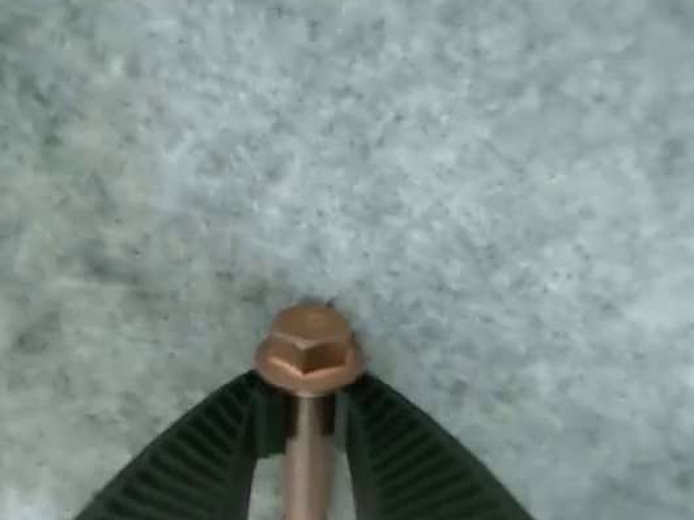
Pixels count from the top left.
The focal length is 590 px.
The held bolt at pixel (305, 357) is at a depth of 11 cm.
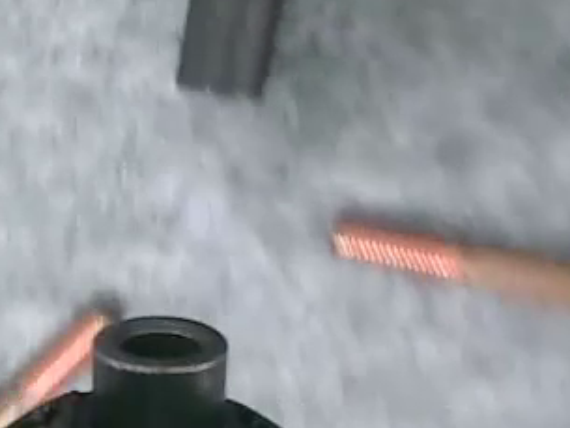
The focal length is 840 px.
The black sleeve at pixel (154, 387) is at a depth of 11 cm.
